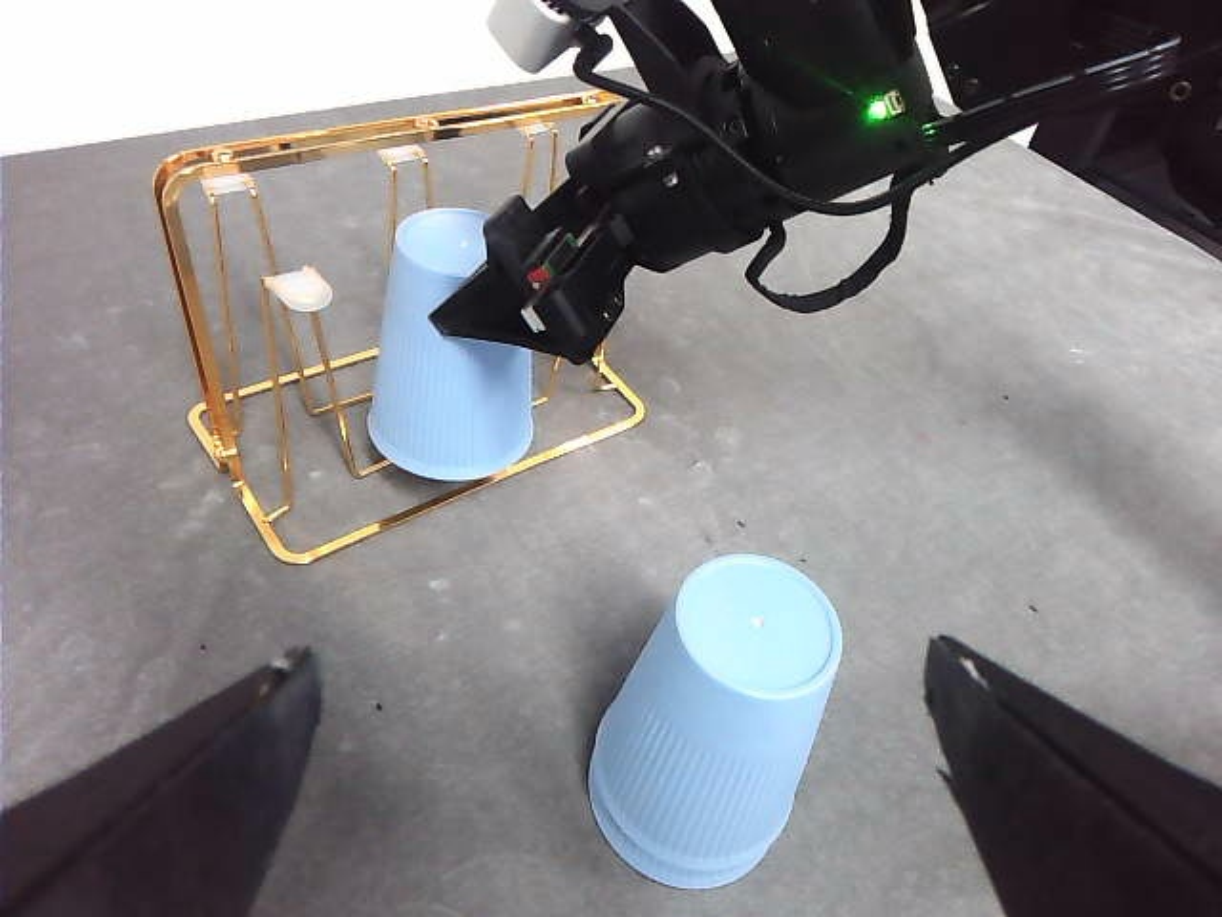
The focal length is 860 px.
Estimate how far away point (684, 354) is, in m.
0.585
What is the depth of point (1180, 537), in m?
0.537
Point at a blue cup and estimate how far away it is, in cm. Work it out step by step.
Pixel: (707, 734)
Edge pixels: (621, 689), (808, 751)
Span in the image = √((808 − 621)² + (751 − 689)²) = 197 px
True span ≈ 7.1 cm
Distance = focal length × true span ÷ span in the image = 860 × 7.1 ÷ 197 = 31.0 cm
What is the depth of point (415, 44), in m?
0.754
